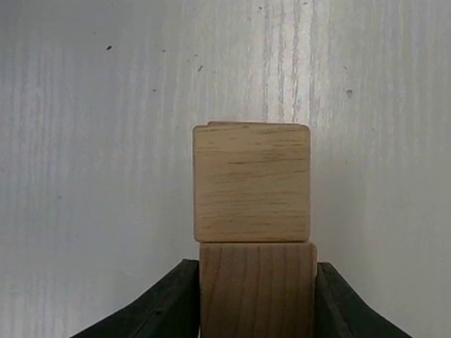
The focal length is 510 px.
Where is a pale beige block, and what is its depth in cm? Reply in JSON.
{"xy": [252, 167], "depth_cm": 12.8}
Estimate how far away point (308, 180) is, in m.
0.13
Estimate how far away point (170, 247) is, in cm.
17.3
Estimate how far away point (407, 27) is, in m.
0.17
